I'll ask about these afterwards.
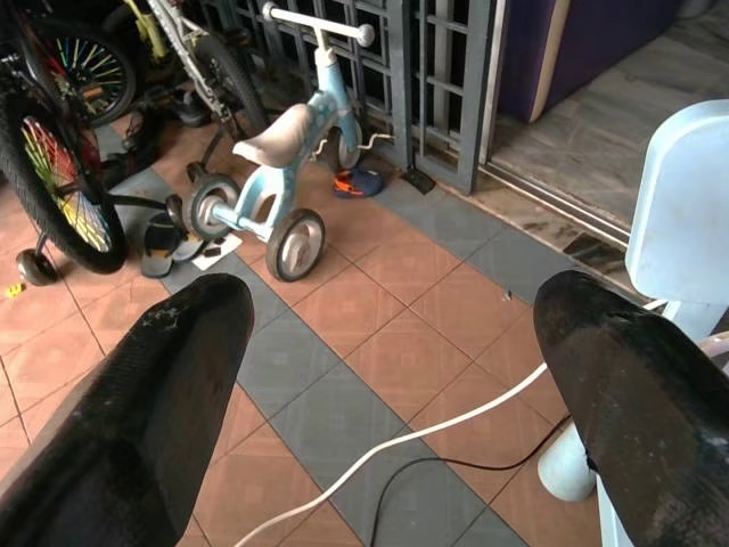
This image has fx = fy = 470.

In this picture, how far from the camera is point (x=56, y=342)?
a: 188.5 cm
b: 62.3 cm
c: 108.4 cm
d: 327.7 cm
c

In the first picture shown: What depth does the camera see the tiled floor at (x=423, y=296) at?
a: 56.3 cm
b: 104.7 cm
b

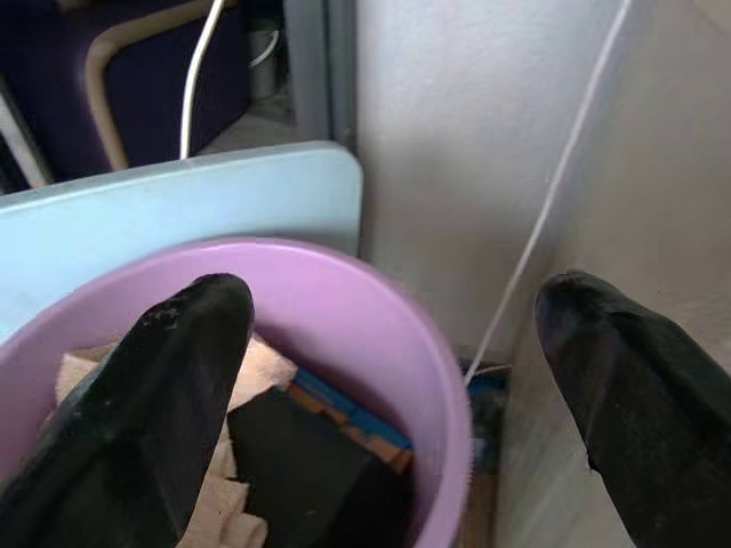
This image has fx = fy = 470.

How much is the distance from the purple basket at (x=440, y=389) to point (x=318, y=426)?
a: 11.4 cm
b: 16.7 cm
a

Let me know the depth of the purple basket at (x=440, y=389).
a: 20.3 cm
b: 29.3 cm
b

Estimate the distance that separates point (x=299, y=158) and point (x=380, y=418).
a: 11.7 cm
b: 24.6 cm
b

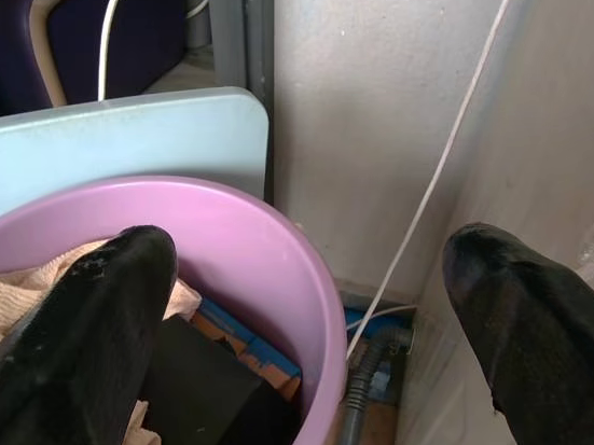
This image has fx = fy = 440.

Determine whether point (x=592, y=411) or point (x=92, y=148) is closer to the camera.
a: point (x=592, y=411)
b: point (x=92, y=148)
a

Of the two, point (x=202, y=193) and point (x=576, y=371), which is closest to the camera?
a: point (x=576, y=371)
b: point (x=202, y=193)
a

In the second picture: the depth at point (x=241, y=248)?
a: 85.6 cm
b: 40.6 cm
b

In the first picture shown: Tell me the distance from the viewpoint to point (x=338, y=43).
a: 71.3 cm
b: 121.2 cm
b

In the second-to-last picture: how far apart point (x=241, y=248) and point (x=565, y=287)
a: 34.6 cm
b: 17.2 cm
a

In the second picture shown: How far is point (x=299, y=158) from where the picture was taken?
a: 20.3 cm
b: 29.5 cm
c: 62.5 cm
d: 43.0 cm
d

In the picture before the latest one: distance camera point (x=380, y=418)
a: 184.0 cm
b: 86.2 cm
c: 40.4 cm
c

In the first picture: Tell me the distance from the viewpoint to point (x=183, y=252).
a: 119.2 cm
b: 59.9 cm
a

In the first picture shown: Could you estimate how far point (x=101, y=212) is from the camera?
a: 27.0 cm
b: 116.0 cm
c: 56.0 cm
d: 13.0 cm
b

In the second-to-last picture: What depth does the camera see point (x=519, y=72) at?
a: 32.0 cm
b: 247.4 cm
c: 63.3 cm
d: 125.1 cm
c

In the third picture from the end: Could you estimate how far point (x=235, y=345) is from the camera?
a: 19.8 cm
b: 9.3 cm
b

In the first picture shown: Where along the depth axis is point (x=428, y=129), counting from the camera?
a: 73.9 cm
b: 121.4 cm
b

